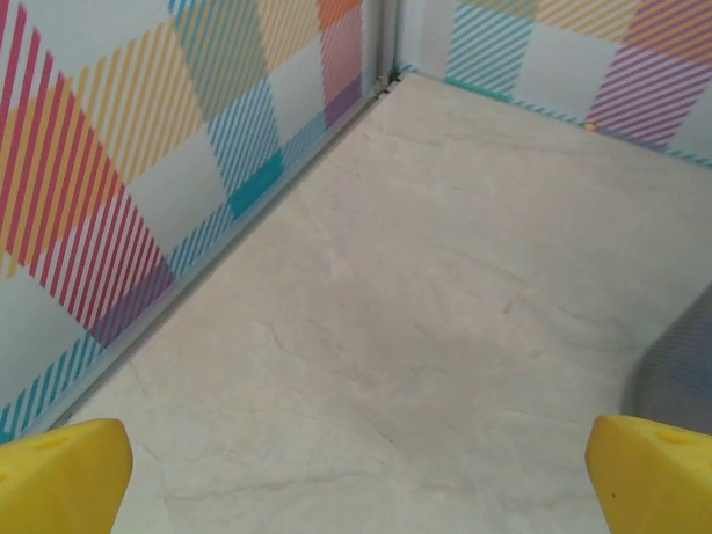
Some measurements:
Measure how far the spot at pixel column 312, row 307 and the spot at pixel column 408, row 510 are from each other.
Options: 0.16 meters | 0.08 meters
Answer:
0.16 meters
Camera-to-spot at pixel column 312, row 307 range?
Options: 0.14 meters | 0.36 meters | 0.23 meters
Answer:
0.36 meters
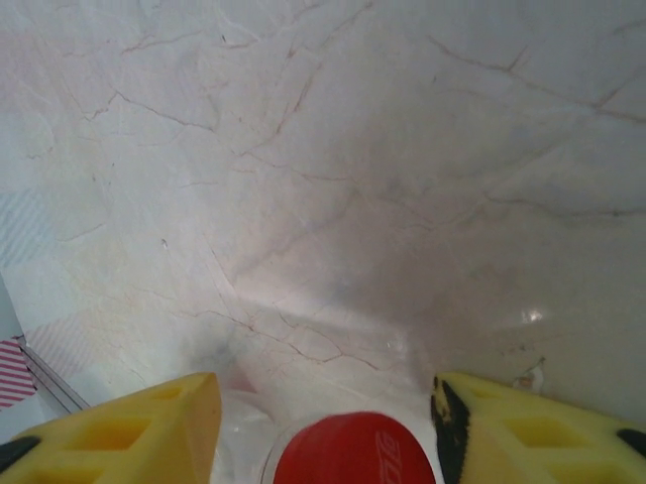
Measure how far the spot at pixel column 93, row 213 and the spot at pixel column 586, row 430 are from each other.
Options: 0.12 meters | 0.21 meters
Answer:
0.21 meters
Camera-to-spot at pixel column 44, row 138 range?
Options: 0.11 meters | 0.22 meters | 0.42 meters
Answer:
0.22 meters
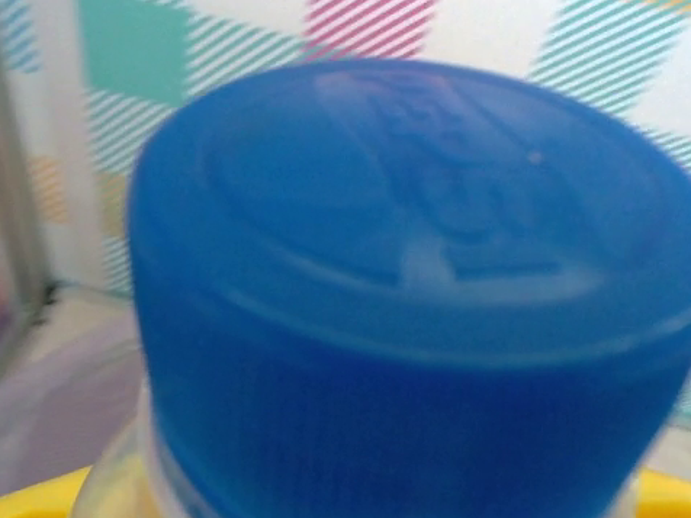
Measure how far the spot at pixel column 157, row 34 and the spot at pixel column 51, row 270 are from each other.
Options: 0.33 meters | 0.58 meters
Answer:
0.33 meters
Camera-to-spot at pixel column 575, row 55 range?
Options: 0.42 meters | 0.11 meters | 0.27 meters | 0.17 meters
Answer:
0.42 meters
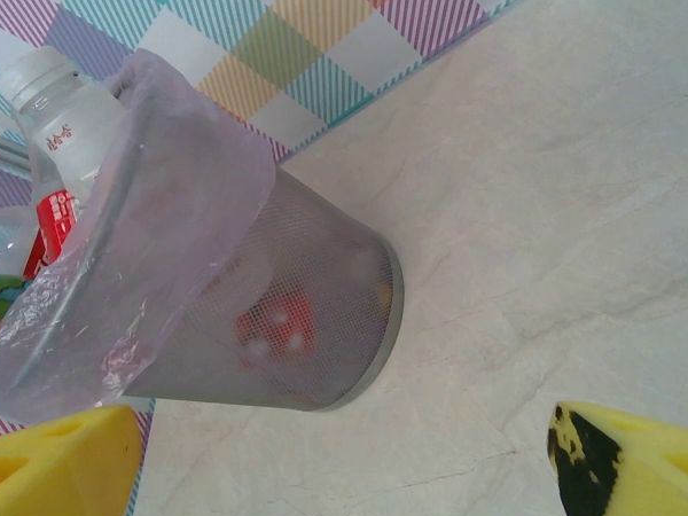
Measure how far the spot at pixel column 454, row 413 and the spot at pixel column 409, row 211 are from each other.
Options: 0.14 meters | 0.21 meters | 0.10 meters
Answer:
0.21 meters
Camera-to-spot at pixel column 409, row 211 range?
Options: 0.24 meters | 0.47 meters
Answer:
0.47 meters
